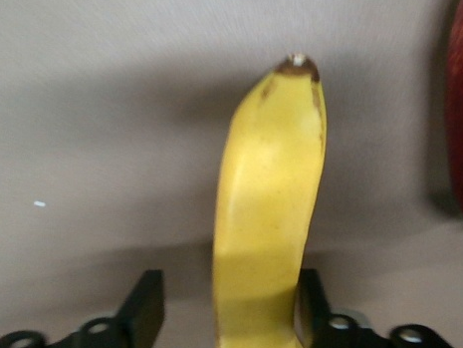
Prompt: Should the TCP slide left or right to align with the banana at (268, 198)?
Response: Should be right.

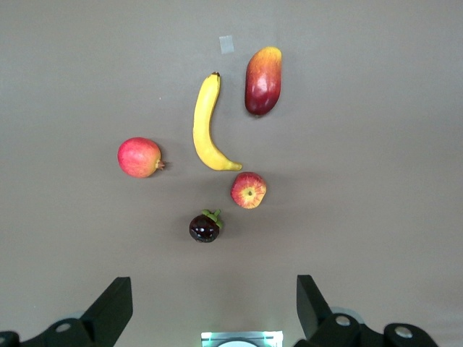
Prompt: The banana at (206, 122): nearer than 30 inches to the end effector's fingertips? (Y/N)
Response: Y

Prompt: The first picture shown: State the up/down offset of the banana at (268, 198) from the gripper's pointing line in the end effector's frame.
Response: 1.9 inches up relative to the gripper axis.

